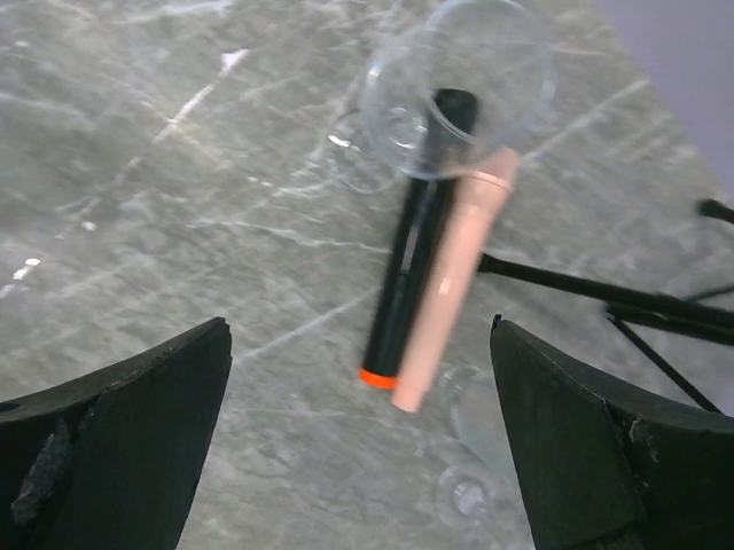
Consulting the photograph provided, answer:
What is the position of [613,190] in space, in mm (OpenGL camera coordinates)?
(238, 82, -448)

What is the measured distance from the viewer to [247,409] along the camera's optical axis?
1.202ft

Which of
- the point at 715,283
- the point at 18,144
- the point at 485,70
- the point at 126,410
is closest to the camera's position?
the point at 126,410

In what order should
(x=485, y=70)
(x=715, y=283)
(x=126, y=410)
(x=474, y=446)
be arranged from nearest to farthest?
(x=126, y=410) → (x=485, y=70) → (x=474, y=446) → (x=715, y=283)

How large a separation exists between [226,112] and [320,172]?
0.275ft

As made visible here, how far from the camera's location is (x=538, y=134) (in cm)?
41.9

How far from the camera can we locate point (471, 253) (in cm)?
37.0

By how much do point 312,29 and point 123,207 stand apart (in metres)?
0.200

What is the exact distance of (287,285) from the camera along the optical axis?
0.367 m

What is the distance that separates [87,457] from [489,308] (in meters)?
0.377

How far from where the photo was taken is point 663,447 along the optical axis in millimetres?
58

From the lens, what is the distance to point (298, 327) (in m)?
0.372

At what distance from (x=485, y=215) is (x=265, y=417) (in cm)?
24.5

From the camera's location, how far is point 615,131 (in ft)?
1.453

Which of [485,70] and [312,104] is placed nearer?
[312,104]

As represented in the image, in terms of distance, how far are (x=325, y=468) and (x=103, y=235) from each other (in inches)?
10.15

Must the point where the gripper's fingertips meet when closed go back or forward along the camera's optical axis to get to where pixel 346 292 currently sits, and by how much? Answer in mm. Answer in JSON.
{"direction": "forward", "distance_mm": 232}

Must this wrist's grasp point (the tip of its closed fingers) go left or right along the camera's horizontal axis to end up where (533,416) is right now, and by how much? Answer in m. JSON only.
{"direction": "right", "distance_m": 0.043}

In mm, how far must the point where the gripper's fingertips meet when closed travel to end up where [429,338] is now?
232

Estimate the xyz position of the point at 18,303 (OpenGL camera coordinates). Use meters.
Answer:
(-0.252, -0.022, -0.316)

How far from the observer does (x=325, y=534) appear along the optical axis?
394 mm

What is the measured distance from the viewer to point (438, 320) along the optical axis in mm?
372

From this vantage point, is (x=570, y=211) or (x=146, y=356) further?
(x=570, y=211)

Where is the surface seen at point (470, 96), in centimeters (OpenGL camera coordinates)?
(7.5, 13.9, -35.5)

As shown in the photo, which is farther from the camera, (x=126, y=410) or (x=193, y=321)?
(x=193, y=321)

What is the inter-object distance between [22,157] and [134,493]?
0.318 m

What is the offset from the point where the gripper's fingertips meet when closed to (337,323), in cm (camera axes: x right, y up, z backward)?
(-2.6, -2.5, -23.2)
